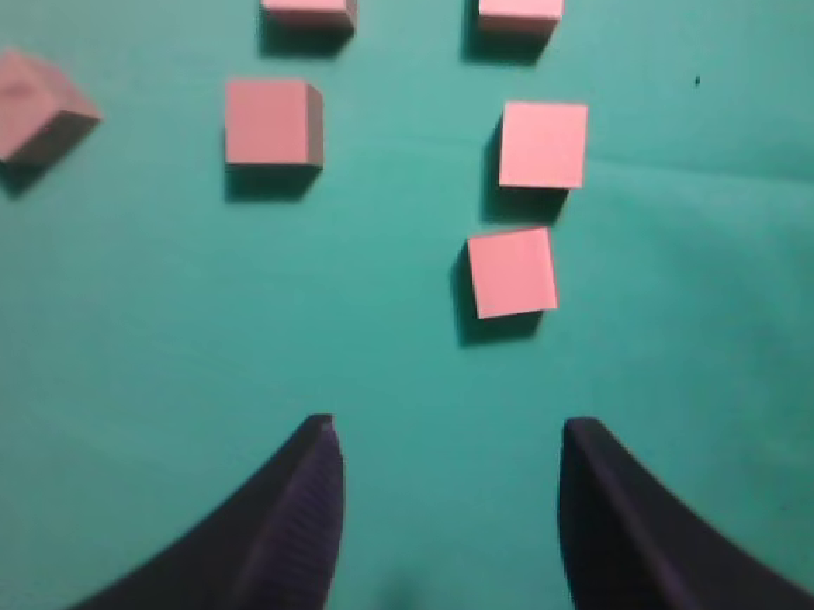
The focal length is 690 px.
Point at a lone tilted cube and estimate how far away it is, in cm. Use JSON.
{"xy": [35, 104], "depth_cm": 25.1}
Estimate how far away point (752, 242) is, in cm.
27.7
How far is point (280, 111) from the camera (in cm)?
24.9
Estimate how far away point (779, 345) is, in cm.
27.9
